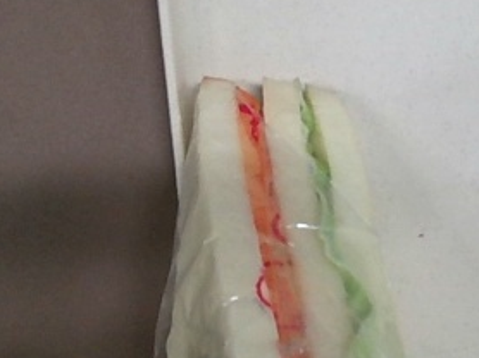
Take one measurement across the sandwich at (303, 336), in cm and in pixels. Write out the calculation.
Actual size ≈ 5.9 cm
Endpoints: (166, 336), (398, 336)
Size in the image = 398 - 166 = 232 px
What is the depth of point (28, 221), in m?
0.233
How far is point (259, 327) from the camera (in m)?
0.152
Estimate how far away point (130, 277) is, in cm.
23.7
